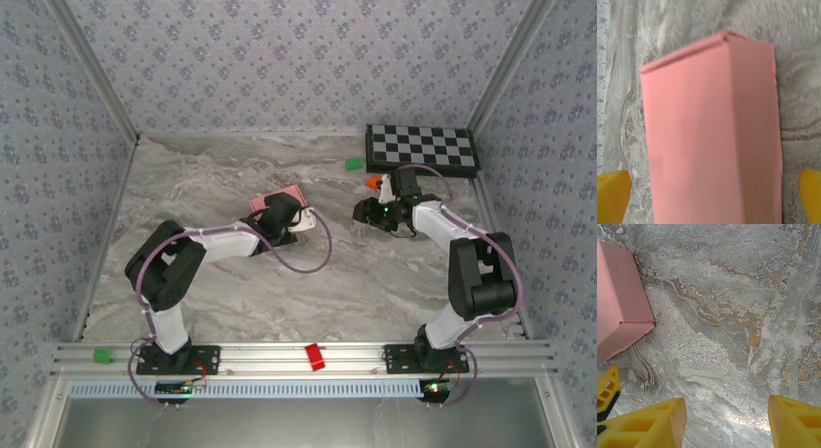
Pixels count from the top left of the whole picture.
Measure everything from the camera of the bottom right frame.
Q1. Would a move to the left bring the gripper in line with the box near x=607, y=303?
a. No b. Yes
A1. b

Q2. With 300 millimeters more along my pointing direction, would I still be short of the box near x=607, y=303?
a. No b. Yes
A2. a

